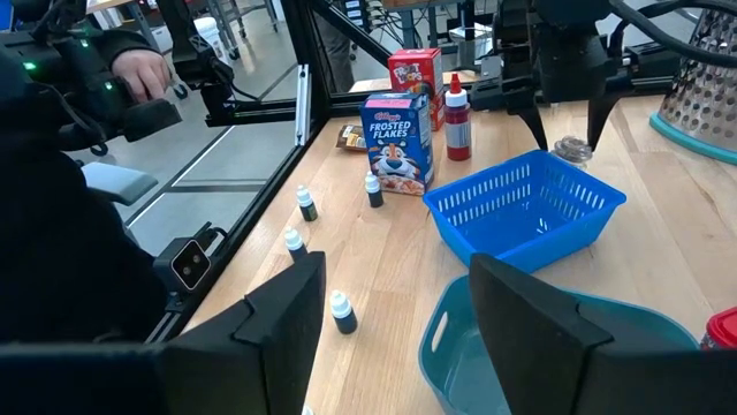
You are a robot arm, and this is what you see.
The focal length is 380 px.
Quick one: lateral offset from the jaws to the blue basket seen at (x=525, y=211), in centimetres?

right 16.9 centimetres

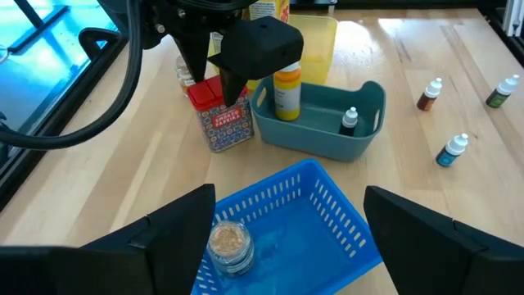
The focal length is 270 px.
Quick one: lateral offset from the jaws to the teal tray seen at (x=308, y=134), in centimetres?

right 3.9 centimetres

